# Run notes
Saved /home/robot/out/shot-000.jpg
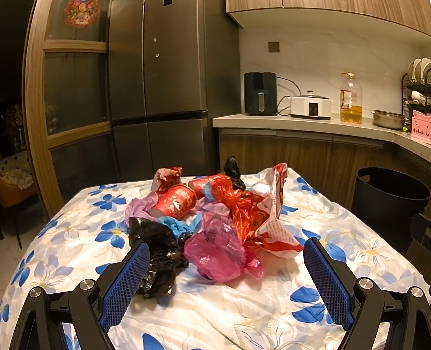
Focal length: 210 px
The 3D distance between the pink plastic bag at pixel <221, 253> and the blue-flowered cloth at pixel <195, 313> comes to 0.09m.
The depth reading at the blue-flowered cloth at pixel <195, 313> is 0.21m.
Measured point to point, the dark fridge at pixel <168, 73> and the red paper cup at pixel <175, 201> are 0.85m apart.
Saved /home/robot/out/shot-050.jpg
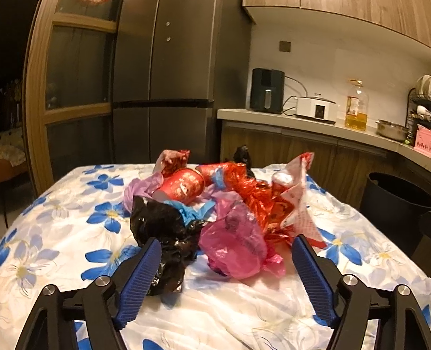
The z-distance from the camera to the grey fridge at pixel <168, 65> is 0.96m.
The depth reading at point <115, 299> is 0.06m.
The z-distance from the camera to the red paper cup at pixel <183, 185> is 0.35m.
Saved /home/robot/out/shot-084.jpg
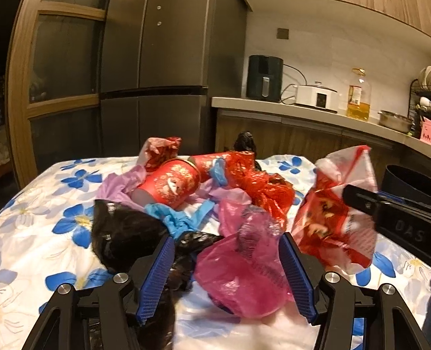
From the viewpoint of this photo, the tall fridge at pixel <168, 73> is 0.87m away.
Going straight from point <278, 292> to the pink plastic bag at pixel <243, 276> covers 0.03m.
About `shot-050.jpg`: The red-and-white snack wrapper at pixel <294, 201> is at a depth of 0.24m.
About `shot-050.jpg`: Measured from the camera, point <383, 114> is 1.12m away.
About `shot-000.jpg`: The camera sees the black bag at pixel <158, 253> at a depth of 0.26m.
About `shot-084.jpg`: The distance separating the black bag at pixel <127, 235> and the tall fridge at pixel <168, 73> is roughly 0.91m.
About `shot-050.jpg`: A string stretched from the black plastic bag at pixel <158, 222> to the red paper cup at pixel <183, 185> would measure 0.13m.
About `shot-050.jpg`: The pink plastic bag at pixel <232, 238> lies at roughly 0.21m from the camera.
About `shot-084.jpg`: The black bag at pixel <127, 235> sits 0.13m from the camera.
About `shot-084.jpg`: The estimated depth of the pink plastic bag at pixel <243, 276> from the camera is 0.13m.
